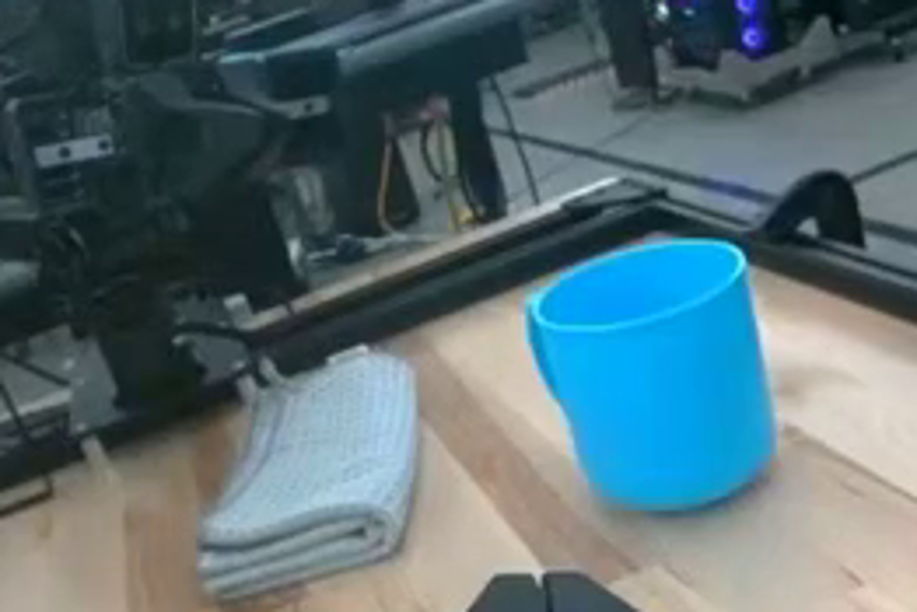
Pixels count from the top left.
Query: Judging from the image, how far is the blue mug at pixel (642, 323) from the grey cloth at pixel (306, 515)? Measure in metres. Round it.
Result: approx. 0.18 metres
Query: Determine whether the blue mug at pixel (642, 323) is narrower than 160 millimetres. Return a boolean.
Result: true
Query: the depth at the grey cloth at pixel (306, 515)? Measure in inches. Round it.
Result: approx. 20 inches
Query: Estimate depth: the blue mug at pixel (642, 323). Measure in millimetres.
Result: approx. 419 millimetres
